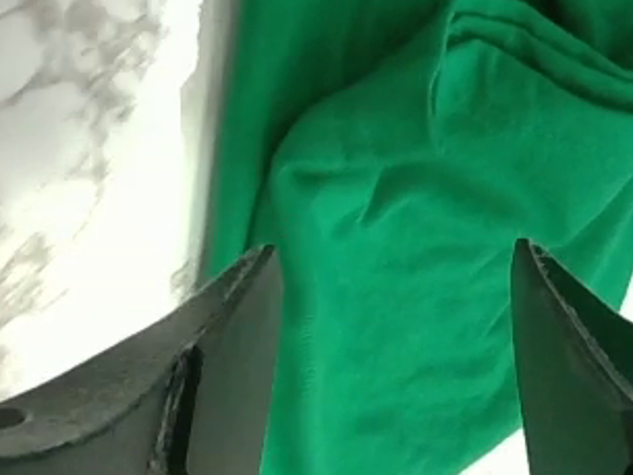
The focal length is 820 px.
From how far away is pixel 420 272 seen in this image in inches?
9.46

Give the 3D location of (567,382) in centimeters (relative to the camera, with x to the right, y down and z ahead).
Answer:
(3.1, 1.8, 9.9)

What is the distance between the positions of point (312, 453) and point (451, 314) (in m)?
0.06

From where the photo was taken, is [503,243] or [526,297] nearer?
[526,297]

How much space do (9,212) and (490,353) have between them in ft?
0.63

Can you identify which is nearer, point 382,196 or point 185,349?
point 185,349

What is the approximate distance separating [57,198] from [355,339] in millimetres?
106

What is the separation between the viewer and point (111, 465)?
0.221 feet

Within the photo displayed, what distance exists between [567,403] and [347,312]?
0.13 metres

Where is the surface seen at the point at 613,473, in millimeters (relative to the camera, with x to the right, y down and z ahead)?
(29, 23, 78)

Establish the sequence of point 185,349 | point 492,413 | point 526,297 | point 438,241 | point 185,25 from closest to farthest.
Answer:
1. point 185,349
2. point 526,297
3. point 185,25
4. point 438,241
5. point 492,413

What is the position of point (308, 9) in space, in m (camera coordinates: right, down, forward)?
(-0.002, -0.047, 0.165)

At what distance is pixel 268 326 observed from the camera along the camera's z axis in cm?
13.7

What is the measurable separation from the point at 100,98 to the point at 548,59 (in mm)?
118

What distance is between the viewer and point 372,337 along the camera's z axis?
0.24 metres

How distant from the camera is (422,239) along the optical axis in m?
0.23

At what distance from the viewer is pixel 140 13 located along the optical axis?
147 mm

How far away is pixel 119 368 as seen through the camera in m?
0.09

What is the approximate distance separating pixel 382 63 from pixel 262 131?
0.03 meters

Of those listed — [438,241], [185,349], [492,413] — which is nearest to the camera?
[185,349]

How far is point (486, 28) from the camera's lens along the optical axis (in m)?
0.20

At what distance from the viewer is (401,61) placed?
0.576ft

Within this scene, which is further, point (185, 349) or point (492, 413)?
point (492, 413)
